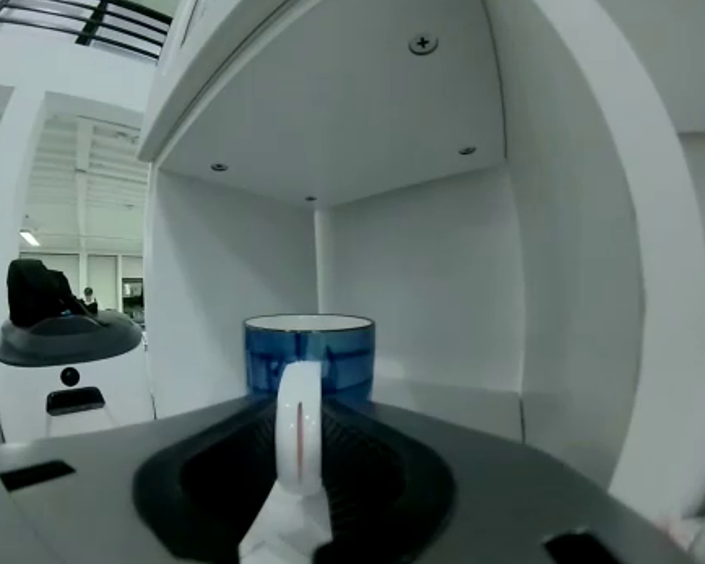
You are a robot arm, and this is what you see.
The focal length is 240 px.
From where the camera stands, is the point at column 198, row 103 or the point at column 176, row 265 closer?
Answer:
the point at column 198, row 103
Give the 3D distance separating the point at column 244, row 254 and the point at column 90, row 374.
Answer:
67.2 centimeters
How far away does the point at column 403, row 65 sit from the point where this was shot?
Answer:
10.8 centimeters
